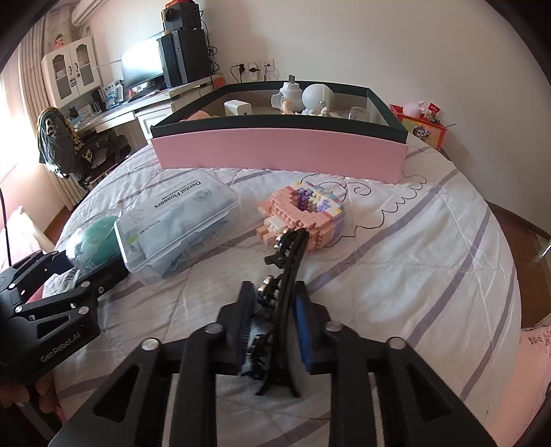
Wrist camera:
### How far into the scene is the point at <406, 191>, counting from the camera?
about 17.4 cm

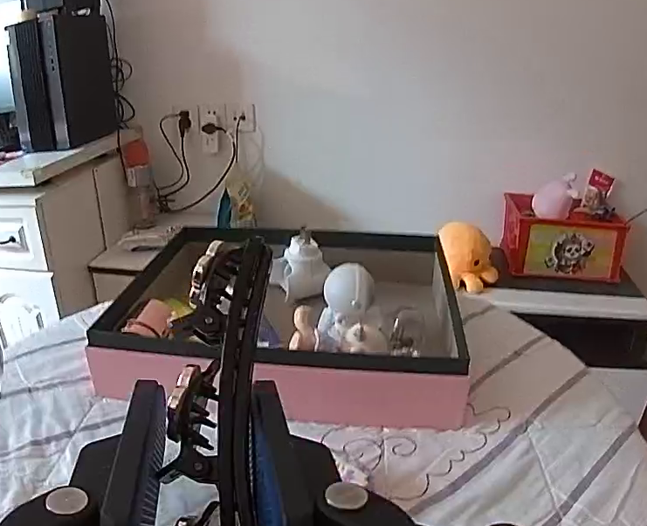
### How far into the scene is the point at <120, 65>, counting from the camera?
about 150.1 cm

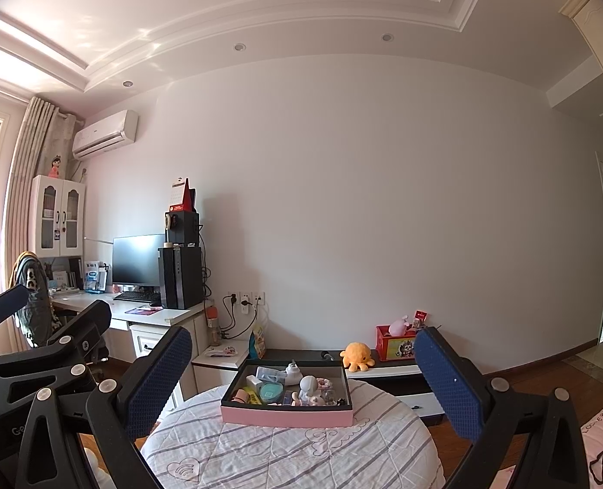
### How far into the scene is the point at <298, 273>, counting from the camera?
about 169.7 cm

